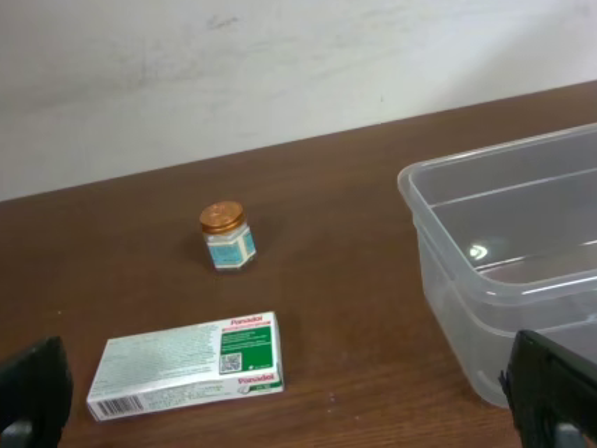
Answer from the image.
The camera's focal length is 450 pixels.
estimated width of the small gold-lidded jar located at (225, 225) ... 3.9 cm
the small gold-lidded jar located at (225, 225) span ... 6.1 cm
